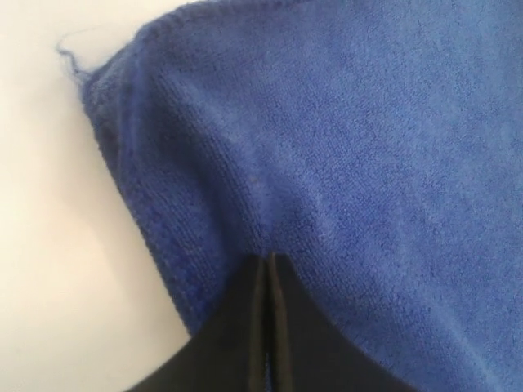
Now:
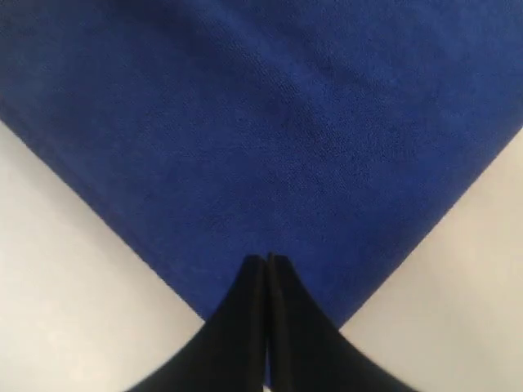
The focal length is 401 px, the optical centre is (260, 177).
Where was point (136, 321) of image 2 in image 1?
out of view
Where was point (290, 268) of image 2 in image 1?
on the gripper
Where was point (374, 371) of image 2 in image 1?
on the gripper
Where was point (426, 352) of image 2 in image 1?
out of view
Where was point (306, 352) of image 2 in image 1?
on the gripper
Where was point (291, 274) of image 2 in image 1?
on the gripper
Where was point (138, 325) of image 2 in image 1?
out of view
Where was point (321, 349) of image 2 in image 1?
on the gripper
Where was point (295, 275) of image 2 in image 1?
on the gripper
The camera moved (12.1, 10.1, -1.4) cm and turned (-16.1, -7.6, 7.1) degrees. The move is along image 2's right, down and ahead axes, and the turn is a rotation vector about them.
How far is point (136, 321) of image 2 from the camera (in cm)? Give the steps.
Match in image 1: out of view, so can't triangulate
Estimated depth: about 17.8 cm
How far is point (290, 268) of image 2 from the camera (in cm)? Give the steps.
Match in image 1: it moves with the camera, so can't triangulate
Estimated depth: about 10.5 cm
